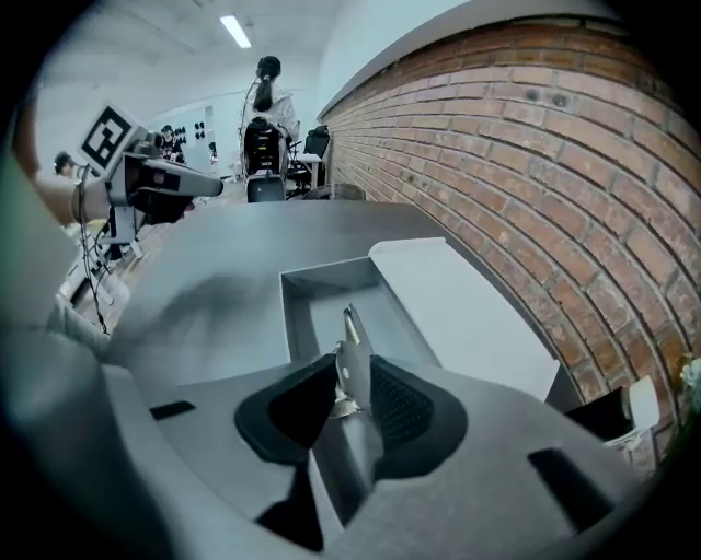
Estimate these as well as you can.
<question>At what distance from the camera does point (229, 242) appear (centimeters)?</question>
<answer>Roughly 31.3 cm</answer>
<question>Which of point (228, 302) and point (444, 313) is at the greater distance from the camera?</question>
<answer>Point (228, 302)</answer>
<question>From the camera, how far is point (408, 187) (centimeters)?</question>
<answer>Roughly 65.0 cm</answer>
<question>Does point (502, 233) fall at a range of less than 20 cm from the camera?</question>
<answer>No</answer>
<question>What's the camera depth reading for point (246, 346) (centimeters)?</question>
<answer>Roughly 17.4 cm</answer>
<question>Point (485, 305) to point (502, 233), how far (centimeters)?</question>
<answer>Roughly 29.5 cm</answer>
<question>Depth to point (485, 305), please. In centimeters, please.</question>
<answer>Roughly 16.3 cm</answer>
